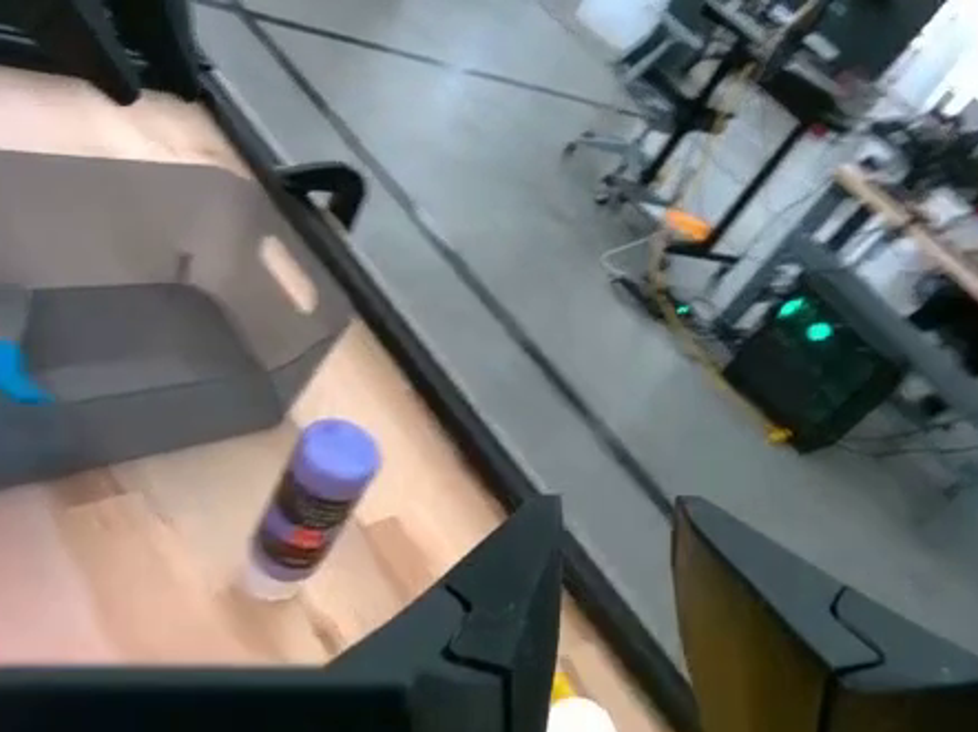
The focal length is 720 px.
[request] Advance the TCP 40 cm along its approach direction: would it remain short of the purple bottle at pixel column 333, row 467?
[reply] No.
[request] The purple bottle at pixel column 333, row 467, left or right of the fingertips, and how much? (in centimetres) No need to be exact.
[reply] 10 to the left
